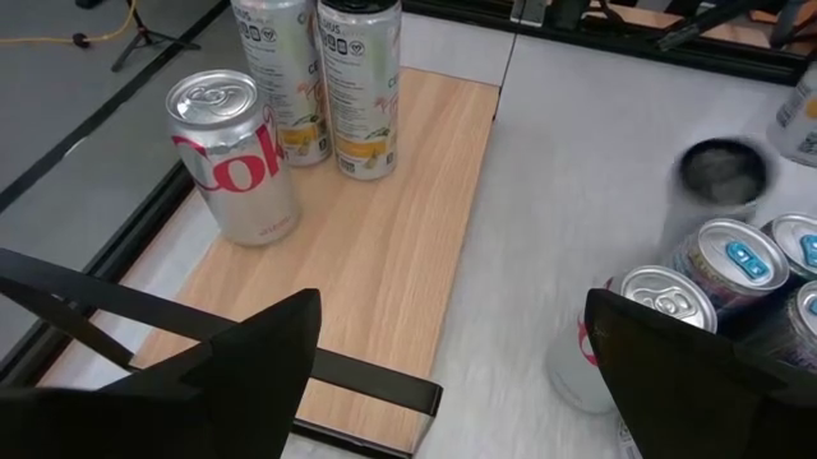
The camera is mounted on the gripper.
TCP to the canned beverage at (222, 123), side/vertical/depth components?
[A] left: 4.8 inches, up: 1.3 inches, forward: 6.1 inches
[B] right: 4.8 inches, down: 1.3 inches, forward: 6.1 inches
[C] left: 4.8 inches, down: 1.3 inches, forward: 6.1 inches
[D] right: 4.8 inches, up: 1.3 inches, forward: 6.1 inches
A

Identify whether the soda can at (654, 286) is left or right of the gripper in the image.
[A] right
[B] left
A

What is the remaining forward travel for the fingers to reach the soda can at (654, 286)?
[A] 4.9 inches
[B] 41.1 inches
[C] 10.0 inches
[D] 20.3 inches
A

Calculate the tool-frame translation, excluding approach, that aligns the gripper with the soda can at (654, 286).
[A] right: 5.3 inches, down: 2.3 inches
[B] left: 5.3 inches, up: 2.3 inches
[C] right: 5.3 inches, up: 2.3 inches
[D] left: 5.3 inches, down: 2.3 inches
A

